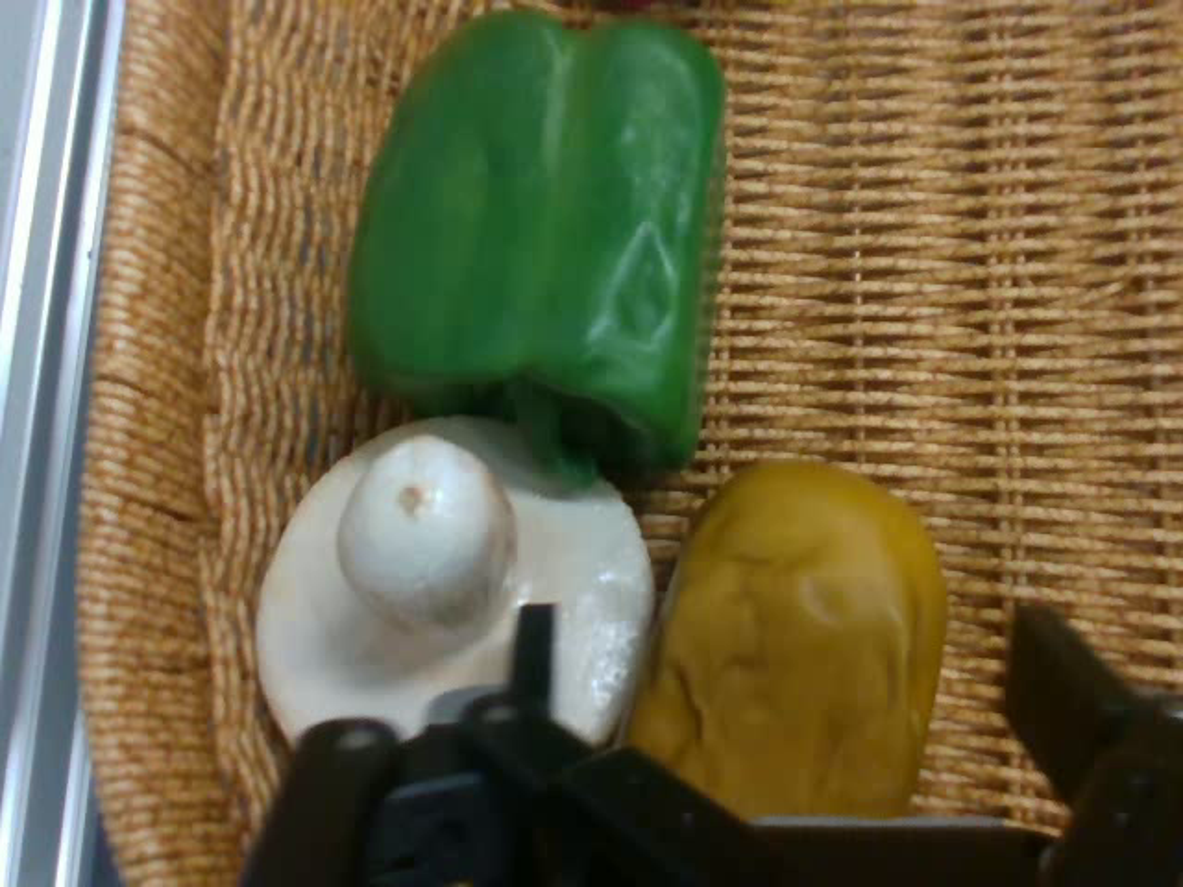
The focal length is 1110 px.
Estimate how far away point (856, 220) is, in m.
0.239
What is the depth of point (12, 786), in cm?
32.7
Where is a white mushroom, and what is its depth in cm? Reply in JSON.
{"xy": [453, 583], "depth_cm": 16.9}
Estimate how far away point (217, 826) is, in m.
0.193
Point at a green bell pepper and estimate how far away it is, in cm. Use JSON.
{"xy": [548, 222], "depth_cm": 19.1}
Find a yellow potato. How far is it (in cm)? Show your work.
Location: (797, 627)
Edges: (662, 604), (936, 688)
Apparent size = √((936 - 662)² + (688 - 604)²) = 287 px
Physical size ≈ 4.5 cm
Distance from the camera = focal length × physical size / apparent size = 1110 × 4.5 / 287 = 17.4 cm
